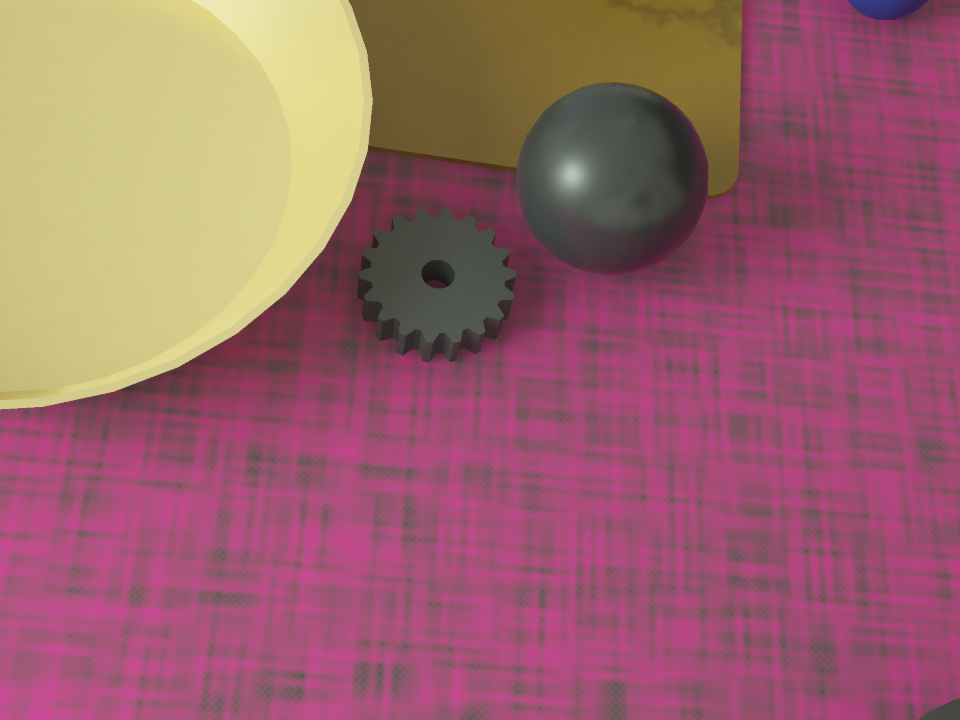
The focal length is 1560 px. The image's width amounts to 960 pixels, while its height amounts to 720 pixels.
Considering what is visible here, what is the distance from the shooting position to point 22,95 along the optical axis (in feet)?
1.864

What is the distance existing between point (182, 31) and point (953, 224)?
302 millimetres

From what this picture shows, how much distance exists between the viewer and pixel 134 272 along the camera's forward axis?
1.768ft

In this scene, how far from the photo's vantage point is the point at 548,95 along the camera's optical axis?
601mm

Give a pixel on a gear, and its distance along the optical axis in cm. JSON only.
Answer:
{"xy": [426, 306], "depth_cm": 53.7}

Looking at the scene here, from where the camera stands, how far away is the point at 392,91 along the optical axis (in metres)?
0.593

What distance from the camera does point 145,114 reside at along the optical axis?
0.570 metres

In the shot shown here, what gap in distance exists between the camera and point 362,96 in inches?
21.06

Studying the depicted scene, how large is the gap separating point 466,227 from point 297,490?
0.369ft

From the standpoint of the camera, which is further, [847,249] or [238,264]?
[847,249]

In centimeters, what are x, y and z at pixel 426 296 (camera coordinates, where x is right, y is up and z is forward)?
(-1.8, 2.2, 53.9)

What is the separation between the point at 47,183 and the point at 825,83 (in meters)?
0.302

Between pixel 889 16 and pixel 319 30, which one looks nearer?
pixel 319 30

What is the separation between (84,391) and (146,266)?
8.1cm

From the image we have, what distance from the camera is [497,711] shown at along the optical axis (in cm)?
48.8

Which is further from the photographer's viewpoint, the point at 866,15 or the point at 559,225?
the point at 866,15

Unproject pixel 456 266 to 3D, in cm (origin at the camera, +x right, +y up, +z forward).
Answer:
(-0.8, 3.3, 54.6)

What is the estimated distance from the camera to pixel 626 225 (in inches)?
20.34
